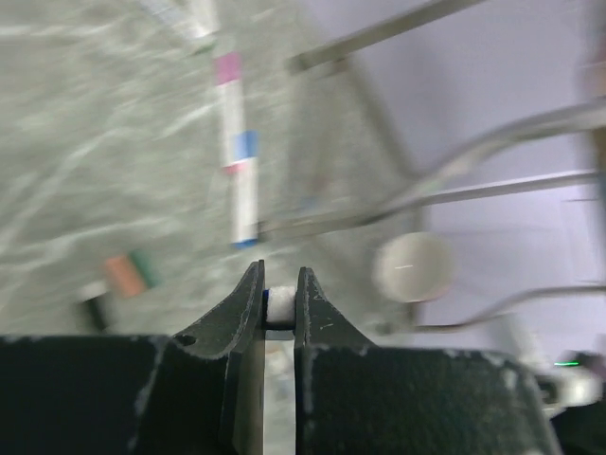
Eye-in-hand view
In this image, the depth of the spot at (323,160) is roughly 54.8 cm.
By my estimate, the spot at (440,322) is 81.3 cm from the camera.
The depth of the spot at (588,131) is 28.9 cm.
The spot at (588,131) and the spot at (505,103) are 42.2 cm apart.
